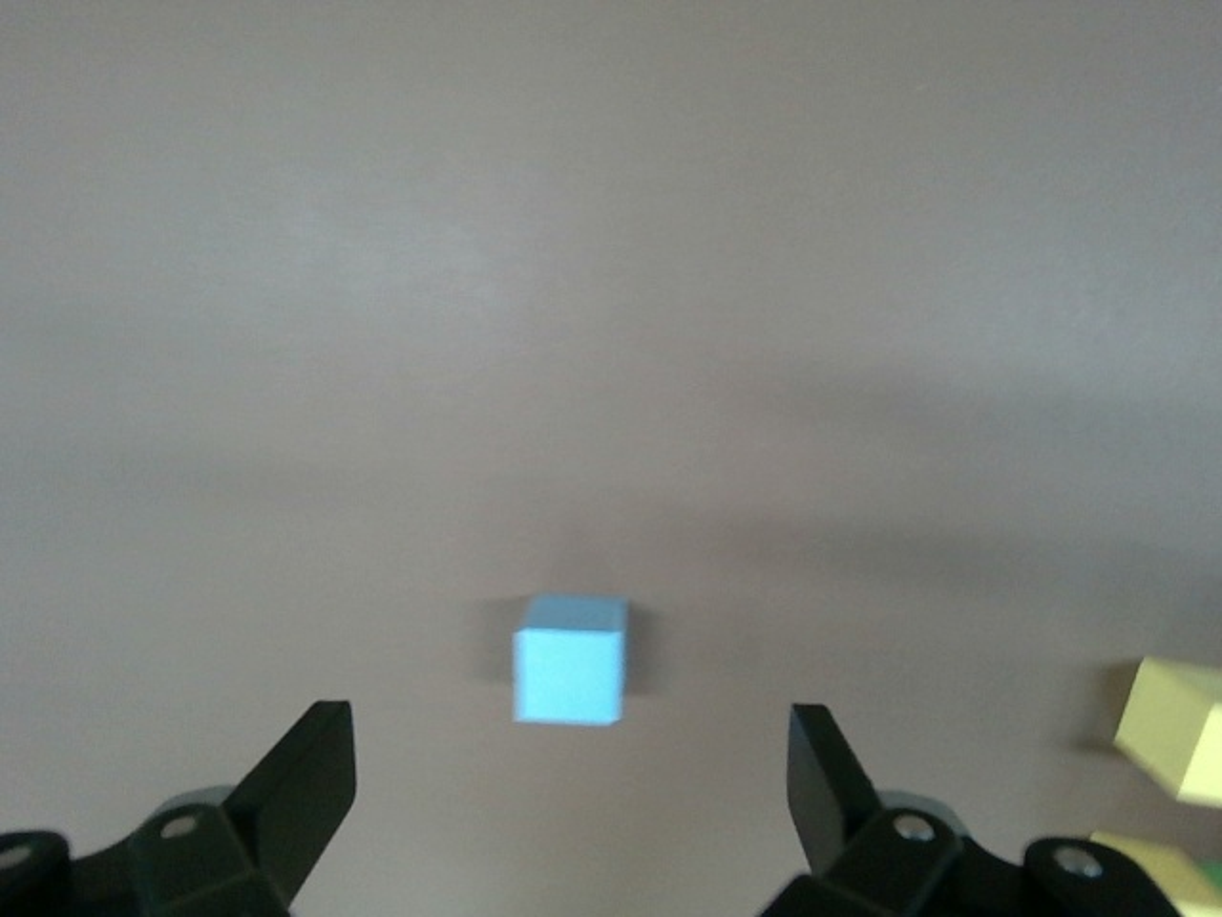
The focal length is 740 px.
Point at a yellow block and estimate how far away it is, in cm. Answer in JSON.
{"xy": [1169, 734], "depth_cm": 45.2}
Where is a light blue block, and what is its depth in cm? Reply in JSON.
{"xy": [569, 635], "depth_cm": 44.4}
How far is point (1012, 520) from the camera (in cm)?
47.5
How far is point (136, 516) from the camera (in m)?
0.508
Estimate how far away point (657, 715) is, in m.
0.513
